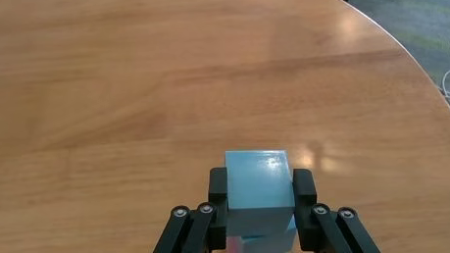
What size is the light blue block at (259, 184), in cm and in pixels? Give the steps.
Actual size ≈ 4.0 cm
Edges: (258, 151), (261, 234)
Size in the image = √((261 − 258)² + (234 − 151)²) = 83 px
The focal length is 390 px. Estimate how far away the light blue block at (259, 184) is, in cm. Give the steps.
Distance from the camera = focal length × actual size ÷ size in the image = 390 × 4.0 ÷ 83 = 18.8 cm
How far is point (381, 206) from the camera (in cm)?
26.6
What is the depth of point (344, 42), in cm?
38.7
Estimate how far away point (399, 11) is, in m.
1.699
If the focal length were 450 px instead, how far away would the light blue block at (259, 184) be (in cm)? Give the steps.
Distance from the camera = focal length × actual size ÷ size in the image = 450 × 4.0 ÷ 83 = 21.7 cm
